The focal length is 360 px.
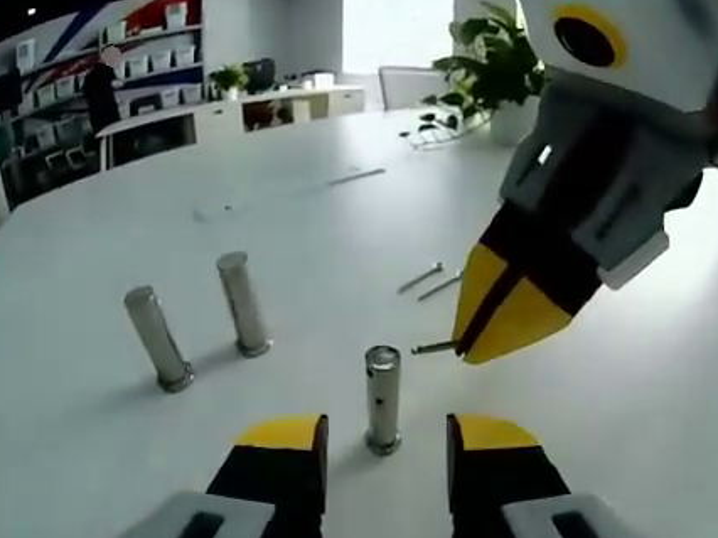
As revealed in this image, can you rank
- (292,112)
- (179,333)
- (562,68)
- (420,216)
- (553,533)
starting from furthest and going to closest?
(292,112) → (420,216) → (179,333) → (562,68) → (553,533)

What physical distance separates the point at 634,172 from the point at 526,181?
0.154 ft

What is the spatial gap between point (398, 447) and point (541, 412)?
8.3cm

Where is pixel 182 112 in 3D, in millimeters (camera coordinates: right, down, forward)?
(-1414, -1223, 2390)

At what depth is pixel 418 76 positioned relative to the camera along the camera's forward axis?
159.0 cm

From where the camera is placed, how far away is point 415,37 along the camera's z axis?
9.824ft

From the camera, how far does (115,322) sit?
0.794 ft

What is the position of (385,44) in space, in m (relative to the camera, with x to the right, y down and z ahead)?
(0.256, -2.443, 3.344)

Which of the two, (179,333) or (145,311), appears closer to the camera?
(145,311)

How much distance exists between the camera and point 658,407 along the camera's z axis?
0.151 meters

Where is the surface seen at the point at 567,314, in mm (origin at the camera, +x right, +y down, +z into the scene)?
(77, 17, 116)

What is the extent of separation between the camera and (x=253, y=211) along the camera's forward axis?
423 mm

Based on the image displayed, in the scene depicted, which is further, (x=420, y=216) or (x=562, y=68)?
(x=420, y=216)

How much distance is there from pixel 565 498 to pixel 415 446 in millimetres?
111

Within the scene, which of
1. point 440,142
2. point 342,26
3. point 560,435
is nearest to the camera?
point 560,435

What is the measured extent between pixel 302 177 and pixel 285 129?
53.6 cm

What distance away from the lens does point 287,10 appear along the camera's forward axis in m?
4.496

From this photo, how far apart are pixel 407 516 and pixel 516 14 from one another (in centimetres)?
292.7

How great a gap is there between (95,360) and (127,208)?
1.182 ft

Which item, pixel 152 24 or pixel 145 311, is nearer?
pixel 145 311

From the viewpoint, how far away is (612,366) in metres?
0.188

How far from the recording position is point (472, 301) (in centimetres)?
14.5

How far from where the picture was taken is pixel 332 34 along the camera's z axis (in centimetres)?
393.1
